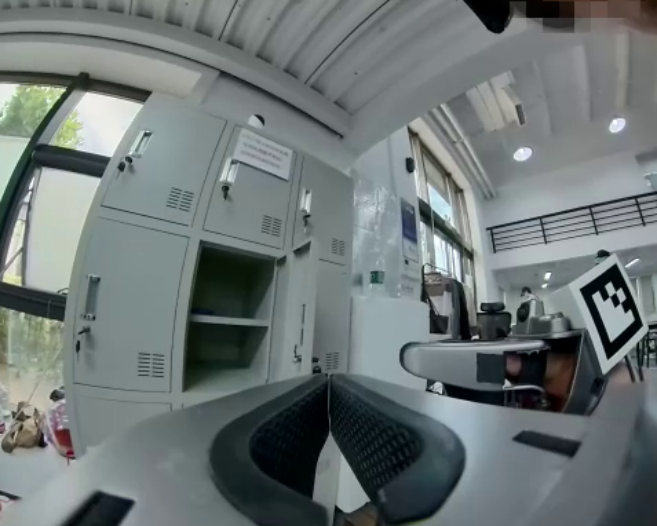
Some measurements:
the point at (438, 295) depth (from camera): 223.5 centimetres.
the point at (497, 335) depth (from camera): 222.5 centimetres.
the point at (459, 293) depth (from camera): 217.7 centimetres.
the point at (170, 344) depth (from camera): 42.6 centimetres.
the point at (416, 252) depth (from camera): 222.4 centimetres.
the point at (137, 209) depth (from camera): 42.2 centimetres.
